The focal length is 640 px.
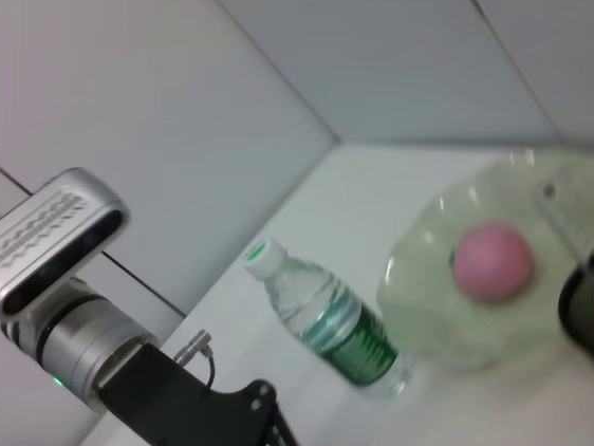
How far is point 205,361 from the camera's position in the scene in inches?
31.25

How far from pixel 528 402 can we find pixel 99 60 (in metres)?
0.65

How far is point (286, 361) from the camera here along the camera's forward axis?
67.4 centimetres

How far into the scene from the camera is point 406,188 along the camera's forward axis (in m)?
0.76

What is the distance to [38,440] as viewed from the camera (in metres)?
0.88

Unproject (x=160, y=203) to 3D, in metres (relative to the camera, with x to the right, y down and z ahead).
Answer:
(-0.191, -0.027, 0.899)

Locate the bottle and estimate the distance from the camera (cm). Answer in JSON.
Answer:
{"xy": [325, 328], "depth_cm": 49.2}

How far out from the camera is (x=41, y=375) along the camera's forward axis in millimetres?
864

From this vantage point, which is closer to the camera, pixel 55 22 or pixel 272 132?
pixel 55 22

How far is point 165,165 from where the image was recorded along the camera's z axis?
35.02 inches

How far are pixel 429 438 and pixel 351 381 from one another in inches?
3.04

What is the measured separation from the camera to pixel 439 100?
71.2 cm

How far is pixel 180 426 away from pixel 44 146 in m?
0.55

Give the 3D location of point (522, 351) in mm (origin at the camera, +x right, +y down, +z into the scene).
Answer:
(169, 96, 478)

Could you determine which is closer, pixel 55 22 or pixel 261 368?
pixel 261 368

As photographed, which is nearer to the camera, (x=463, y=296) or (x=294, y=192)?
(x=463, y=296)

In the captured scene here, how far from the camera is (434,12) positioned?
598mm

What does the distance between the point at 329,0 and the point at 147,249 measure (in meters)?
0.42
